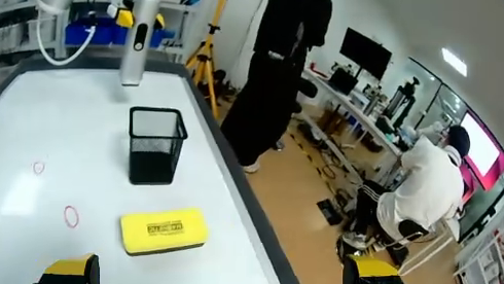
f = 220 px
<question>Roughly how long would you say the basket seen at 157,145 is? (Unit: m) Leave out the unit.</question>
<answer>0.118</answer>
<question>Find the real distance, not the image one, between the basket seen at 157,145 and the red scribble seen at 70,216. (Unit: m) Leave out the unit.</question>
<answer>0.162</answer>
